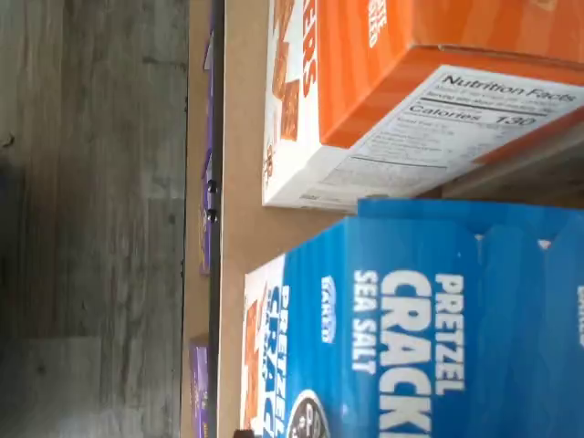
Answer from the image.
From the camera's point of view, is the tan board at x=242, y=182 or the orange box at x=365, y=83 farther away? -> tan board
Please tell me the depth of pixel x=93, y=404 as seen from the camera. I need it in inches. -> 37.6
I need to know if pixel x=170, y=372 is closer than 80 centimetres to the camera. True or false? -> False.
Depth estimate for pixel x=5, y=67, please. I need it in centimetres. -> 100.2
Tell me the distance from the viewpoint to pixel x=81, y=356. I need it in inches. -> 37.8
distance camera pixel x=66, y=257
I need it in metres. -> 0.979
